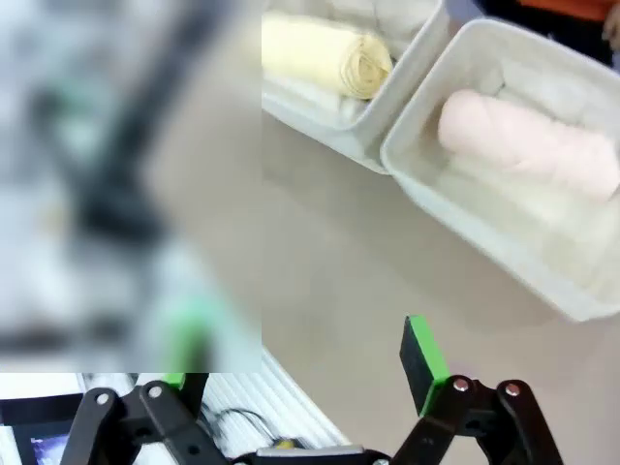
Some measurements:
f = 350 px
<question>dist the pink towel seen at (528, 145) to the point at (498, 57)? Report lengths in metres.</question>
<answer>0.121 m</answer>
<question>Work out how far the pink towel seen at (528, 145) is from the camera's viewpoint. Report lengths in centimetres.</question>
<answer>30.5 cm</answer>
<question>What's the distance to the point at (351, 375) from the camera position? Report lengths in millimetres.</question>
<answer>447 mm</answer>
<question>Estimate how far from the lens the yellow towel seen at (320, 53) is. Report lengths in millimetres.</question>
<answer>375 mm</answer>
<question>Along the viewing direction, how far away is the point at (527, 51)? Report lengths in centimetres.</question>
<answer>30.0 cm</answer>
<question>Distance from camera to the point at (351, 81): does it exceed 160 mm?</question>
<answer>yes</answer>
